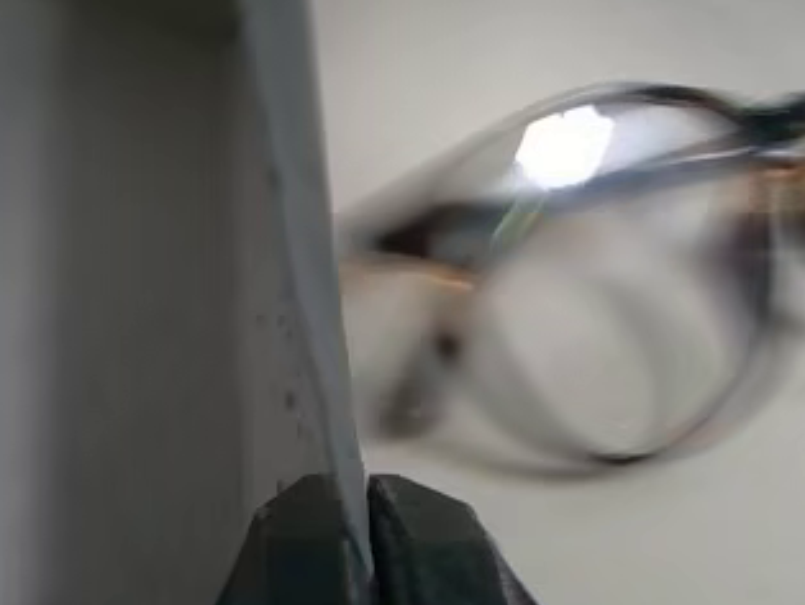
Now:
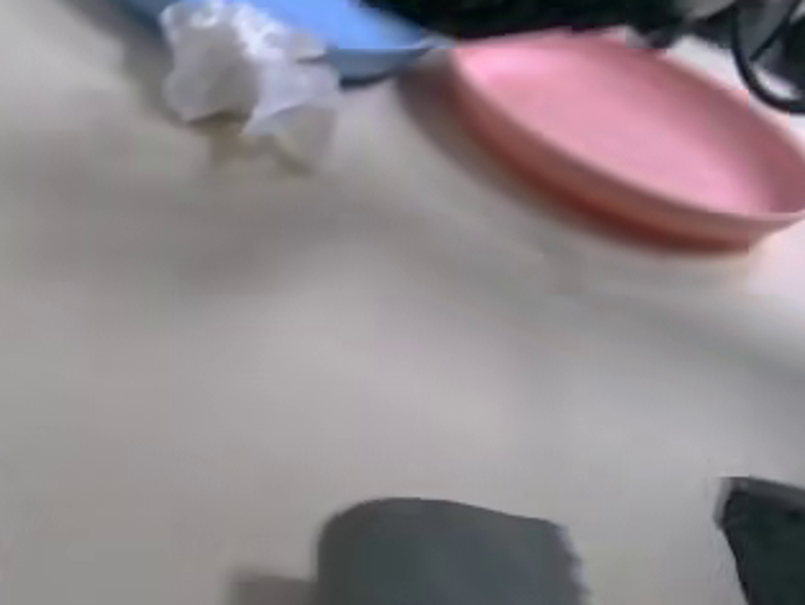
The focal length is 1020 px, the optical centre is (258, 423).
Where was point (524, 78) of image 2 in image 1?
out of view
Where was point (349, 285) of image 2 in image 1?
out of view
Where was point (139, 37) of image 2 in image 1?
out of view
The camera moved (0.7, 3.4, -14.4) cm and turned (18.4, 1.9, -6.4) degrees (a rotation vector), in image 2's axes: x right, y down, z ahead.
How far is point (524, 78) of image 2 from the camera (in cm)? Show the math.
In image 1: out of view, so can't triangulate
Depth by eye ≈ 53.1 cm
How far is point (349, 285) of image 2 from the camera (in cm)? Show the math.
In image 1: out of view, so can't triangulate
Depth by eye ≈ 34.2 cm
